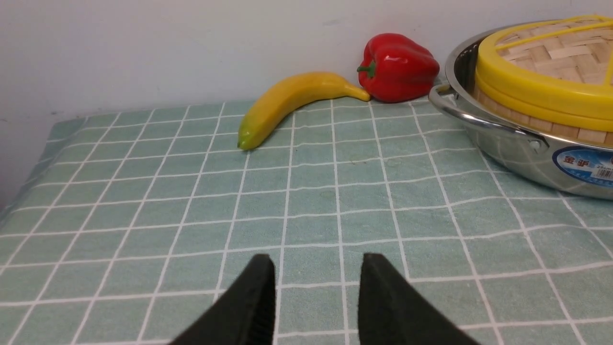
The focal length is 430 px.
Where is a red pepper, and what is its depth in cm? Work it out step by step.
Position in the image: (399, 68)
Edges: (381, 101), (412, 40)
Size in the image = √((412 - 381)² + (101 - 40)²) = 68 px
True size ≈ 8.2 cm
Distance = focal length × true size / size in the image = 430 × 8.2 / 68 = 51.9 cm
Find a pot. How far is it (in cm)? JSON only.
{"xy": [567, 164], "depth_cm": 32.4}
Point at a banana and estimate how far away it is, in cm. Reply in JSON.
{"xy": [312, 86], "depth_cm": 56.4}
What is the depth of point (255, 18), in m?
0.55
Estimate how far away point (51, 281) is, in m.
0.35
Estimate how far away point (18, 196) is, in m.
0.47
